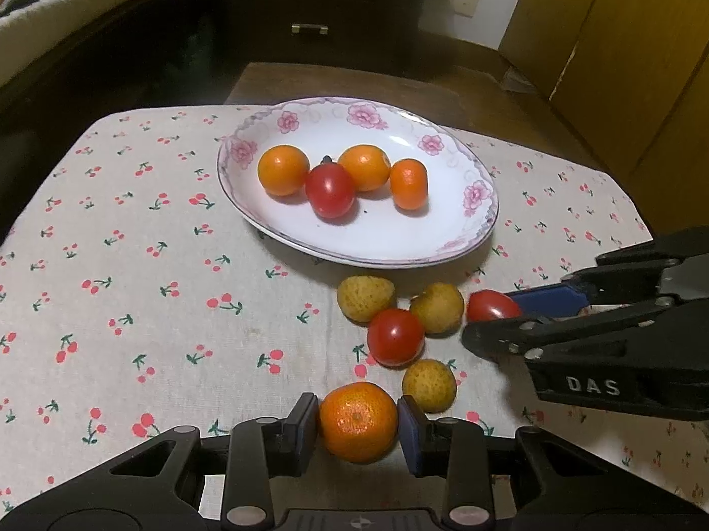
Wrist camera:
<question>At which pixel can you see a cherry-print tablecloth, and how far away, in millimeters?</question>
<answer>(124, 291), 181mm</answer>
<question>Where in the image do you see a mandarin, and how far from the camera (in millimeters)?</question>
<answer>(356, 424), 138mm</answer>
<question>Find a loose tomato. Give the pixel, then the depth in millimeters.</question>
<answer>(395, 336), 177mm</answer>
